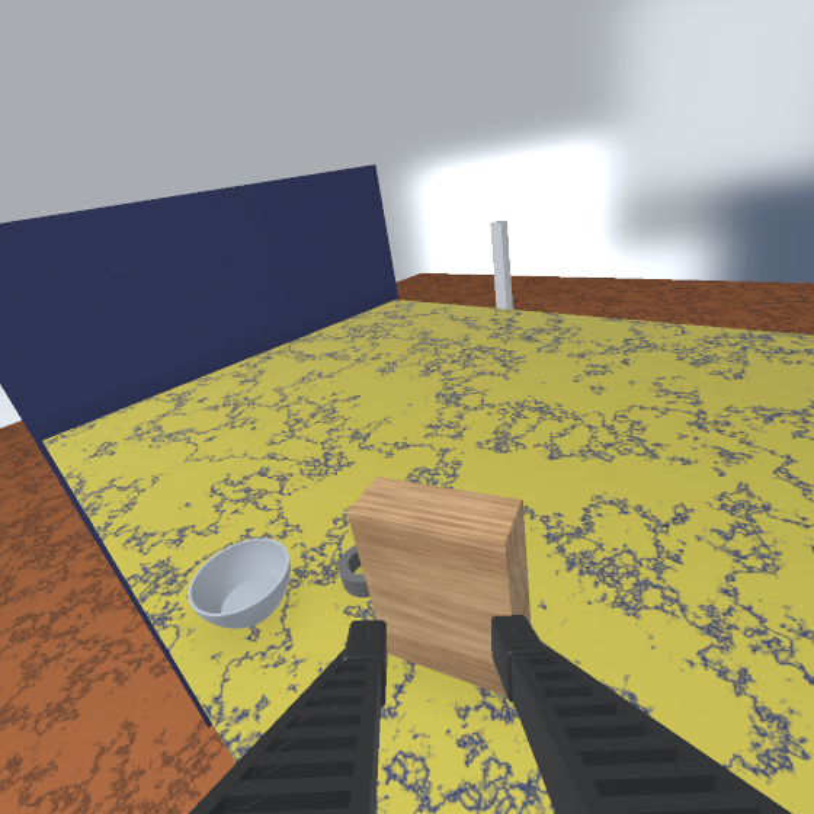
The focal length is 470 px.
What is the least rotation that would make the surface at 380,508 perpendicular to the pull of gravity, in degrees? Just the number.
0

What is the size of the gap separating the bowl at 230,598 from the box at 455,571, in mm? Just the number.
98

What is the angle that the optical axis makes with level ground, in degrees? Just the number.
26

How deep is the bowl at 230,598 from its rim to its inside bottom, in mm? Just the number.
34

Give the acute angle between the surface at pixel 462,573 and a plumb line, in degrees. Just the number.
0

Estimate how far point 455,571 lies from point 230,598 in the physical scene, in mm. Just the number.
259

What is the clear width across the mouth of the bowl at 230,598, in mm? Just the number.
83

